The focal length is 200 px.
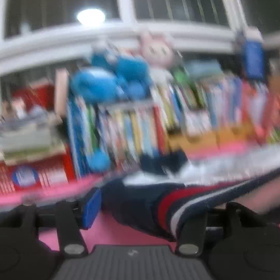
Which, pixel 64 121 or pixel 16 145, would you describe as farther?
pixel 64 121

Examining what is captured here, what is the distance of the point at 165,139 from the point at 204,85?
1.056 ft

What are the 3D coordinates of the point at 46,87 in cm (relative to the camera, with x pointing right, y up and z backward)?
(-32.2, 18.5, -60.5)

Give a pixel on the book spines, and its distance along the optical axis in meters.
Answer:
[132, 133], 0.768 meters

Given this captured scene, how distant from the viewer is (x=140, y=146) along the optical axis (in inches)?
30.72

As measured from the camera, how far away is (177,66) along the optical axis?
0.884 m

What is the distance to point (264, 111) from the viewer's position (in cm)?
78.7

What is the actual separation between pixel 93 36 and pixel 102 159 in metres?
0.546

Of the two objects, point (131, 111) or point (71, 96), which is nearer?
point (71, 96)

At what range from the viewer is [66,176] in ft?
2.084

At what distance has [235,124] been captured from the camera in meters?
0.858

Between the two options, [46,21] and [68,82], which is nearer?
[68,82]

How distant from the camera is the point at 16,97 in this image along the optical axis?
552 millimetres

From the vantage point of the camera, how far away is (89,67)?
2.137 feet

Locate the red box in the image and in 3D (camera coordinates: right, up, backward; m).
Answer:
(28, 177), at (-0.389, -0.130, -0.593)

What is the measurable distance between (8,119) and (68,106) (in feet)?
0.689

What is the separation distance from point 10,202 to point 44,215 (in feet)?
1.828

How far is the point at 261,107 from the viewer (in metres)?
0.813

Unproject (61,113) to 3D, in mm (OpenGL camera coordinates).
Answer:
(-262, 90, -613)
